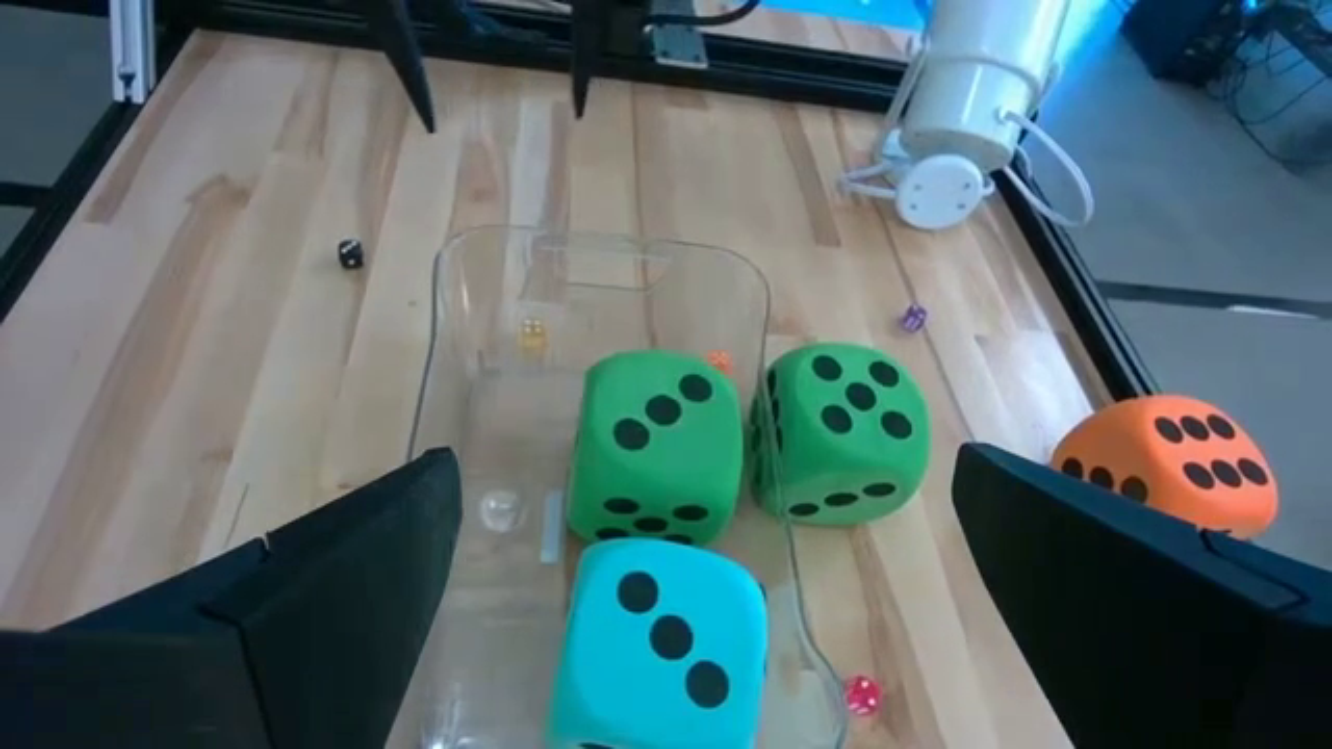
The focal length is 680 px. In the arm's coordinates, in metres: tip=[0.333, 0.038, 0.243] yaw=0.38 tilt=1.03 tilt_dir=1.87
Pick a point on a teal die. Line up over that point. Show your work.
Teal die: at (660, 639)
Spot straight below the gripper: (632, 718)
Offset right in the image ≈ 0.011 m
Offset up in the image ≈ 0.028 m
Image right, in the arm's axes = (cos(yaw), sin(yaw)) = (cos(0.38), sin(0.38)) = (0.929, 0.371)
Image up, in the arm's axes = (-sin(yaw), cos(yaw)) = (-0.371, 0.929)
Move = offset right * image right + offset up * image up = 0.011 * (0.929, 0.371) + 0.028 * (-0.371, 0.929) = (0.000, 0.030) m
New position = tip + move = (0.333, 0.038) + (0.000, 0.030) = (0.333, 0.068) m
Length of the move = sqrt(0.000^2 + 0.030^2) = 0.030 m
Lined up to begin with (within 0.02 m)? 0.030 >= 0.02, so no
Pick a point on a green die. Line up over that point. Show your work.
Green die: at (656, 450)
Spot straight below the gripper: (632, 718)
Offset right in the image ≈ 0.009 m
Offset up in the image ≈ 0.112 m
Image right, in the arm's axes = (cos(yaw), sin(yaw)) = (cos(0.38), sin(0.38)) = (0.929, 0.371)
Image up, in the arm's axes = (-sin(yaw), cos(yaw)) = (-0.371, 0.929)
Move = offset right * image right + offset up * image up = 0.009 * (0.929, 0.371) + 0.112 * (-0.371, 0.929) = (-0.033, 0.107) m
New position = tip + move = (0.333, 0.038) + (-0.033, 0.107) = (0.300, 0.145) m
Length of the move = sqrt((-0.033)^2 + 0.107^2) = 0.112 m
Lined up to begin with (within 0.02 m)? 0.112 >= 0.02, so no
